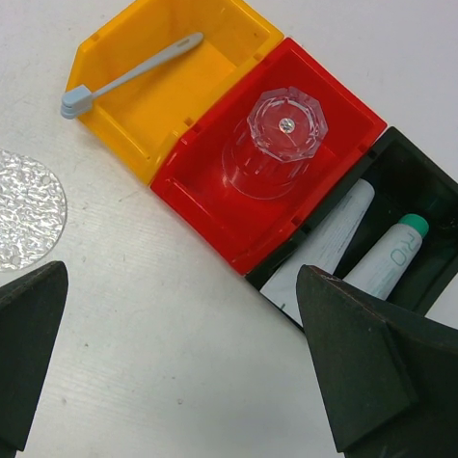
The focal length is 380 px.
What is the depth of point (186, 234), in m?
0.382
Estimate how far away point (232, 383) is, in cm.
35.9
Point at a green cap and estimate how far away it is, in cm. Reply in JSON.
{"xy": [414, 221], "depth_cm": 36.3}
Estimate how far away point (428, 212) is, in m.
0.362
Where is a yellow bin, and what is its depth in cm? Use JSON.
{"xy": [139, 120], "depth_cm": 39.9}
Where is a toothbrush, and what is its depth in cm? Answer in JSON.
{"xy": [77, 101], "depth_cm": 33.0}
